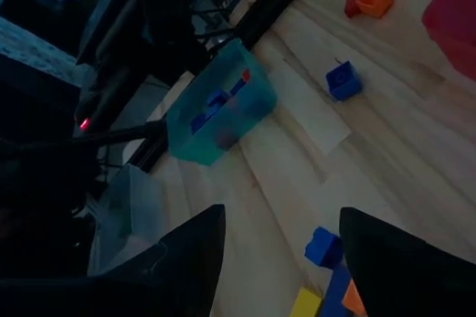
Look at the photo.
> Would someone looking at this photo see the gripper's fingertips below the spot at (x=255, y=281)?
no
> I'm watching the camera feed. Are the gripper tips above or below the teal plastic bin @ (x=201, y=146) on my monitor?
below
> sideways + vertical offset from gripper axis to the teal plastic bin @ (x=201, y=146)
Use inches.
3.8 inches to the left and 3.0 inches down
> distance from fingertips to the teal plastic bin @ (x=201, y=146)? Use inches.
14.5 inches
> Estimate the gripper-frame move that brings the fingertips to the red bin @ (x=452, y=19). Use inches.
6.2 inches to the right, 3.3 inches up and 7.4 inches forward
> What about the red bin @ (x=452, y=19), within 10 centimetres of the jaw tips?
no
